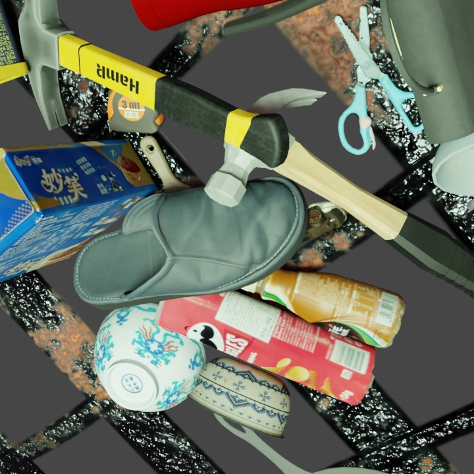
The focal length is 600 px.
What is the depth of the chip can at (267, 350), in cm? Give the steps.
Edges: (161, 301), (369, 386)
Physical size parallel to the image plane ~ 24.5 cm
Size in pixels = sqrt((369 - 161)**2 + (386 - 301)**2) = 225 px
Distance from the camera = focal length * physical size / size in pixels = 600 * 24.5 / 225 = 65.3 cm
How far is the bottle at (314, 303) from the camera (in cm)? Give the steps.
Edges: (243, 286), (393, 340)
Physical size parallel to the image plane ~ 16.6 cm
Size in pixels = sqrt((393 - 243)**2 + (340 - 286)**2) = 159 px
Distance from the camera = focal length * physical size / size in pixels = 600 * 16.6 / 159 = 62.6 cm
